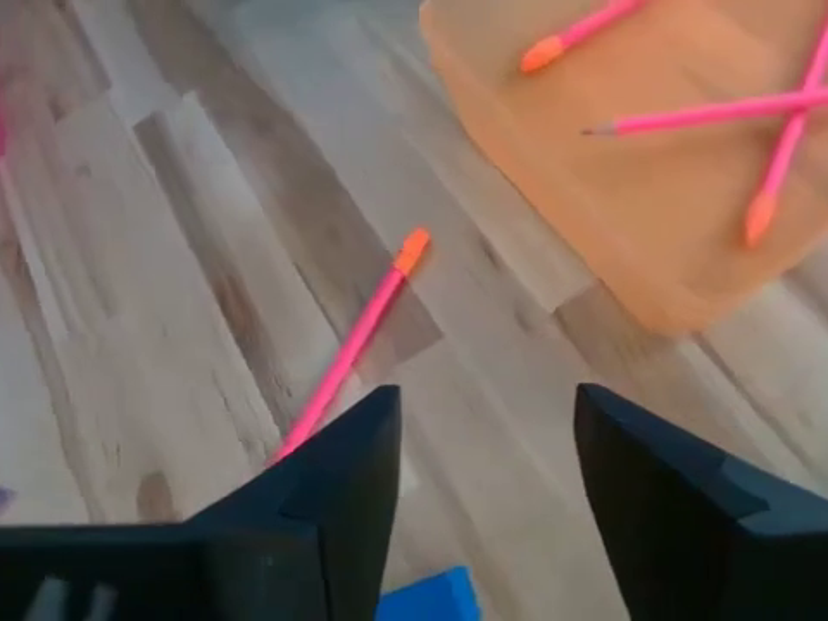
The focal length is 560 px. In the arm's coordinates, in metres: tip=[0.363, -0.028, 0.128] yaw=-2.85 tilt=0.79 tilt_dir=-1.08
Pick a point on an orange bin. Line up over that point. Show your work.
Orange bin: at (644, 195)
Going straight down, the gripper lands at: (531, 486)
Gap right in the image ≈ 0.062 m
Gap up in the image ≈ 0.133 m
Image right, in the arm's axes = (cos(yaw), sin(yaw)) = (cos(-2.85), sin(-2.85)) = (-0.958, -0.287)
Image up, in the arm's axes = (-sin(yaw), cos(yaw)) = (0.287, -0.958)
Move = gap right × image right + gap up × image up = 0.062 × (-0.958, -0.287) + 0.133 × (0.287, -0.958) = (-0.021, -0.145) m
Target = tip + move = (0.363, -0.028) + (-0.021, -0.145) = (0.342, -0.173) m
Distance to move = √((-0.021)² + (-0.145)²) = 0.147 m
Lined up already (within 0.02 m)? 0.147 ≥ 0.02, so no
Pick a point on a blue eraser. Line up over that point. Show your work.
Blue eraser: at (440, 597)
Going straight down, the gripper lands at: (531, 486)
Gap right in the image ≈ -0.038 m
Gap up in the image ≈ -0.042 m
Image right, in the arm's axes = (cos(yaw), sin(yaw)) = (cos(-2.85), sin(-2.85)) = (-0.958, -0.287)
Image up, in the arm's axes = (-sin(yaw), cos(yaw)) = (0.287, -0.958)
Move = gap right × image right + gap up × image up = -0.038 × (-0.958, -0.287) + (-0.042) × (0.287, -0.958) = (0.024, 0.051) m
Target = tip + move = (0.363, -0.028) + (0.024, 0.051) = (0.387, 0.023) m
Distance to move = √(0.024² + 0.051²) = 0.056 m
Lined up already (within 0.02 m)? 0.056 ≥ 0.02, so no
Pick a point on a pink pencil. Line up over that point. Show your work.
Pink pencil: at (418, 240)
Going straight down, the gripper lands at: (531, 486)
Gap right in the image ≈ -0.049 m
Gap up in the image ≈ 0.116 m
Image right, in the arm's axes = (cos(yaw), sin(yaw)) = (cos(-2.85), sin(-2.85)) = (-0.958, -0.287)
Image up, in the arm's axes = (-sin(yaw), cos(yaw)) = (0.287, -0.958)
Move = gap right × image right + gap up × image up = -0.049 × (-0.958, -0.287) + 0.116 × (0.287, -0.958) = (0.080, -0.097) m
Target = tip + move = (0.363, -0.028) + (0.080, -0.097) = (0.443, -0.125) m
Distance to move = √(0.080² + (-0.097)²) = 0.126 m
Lined up already (within 0.02 m)? 0.126 ≥ 0.02, so no
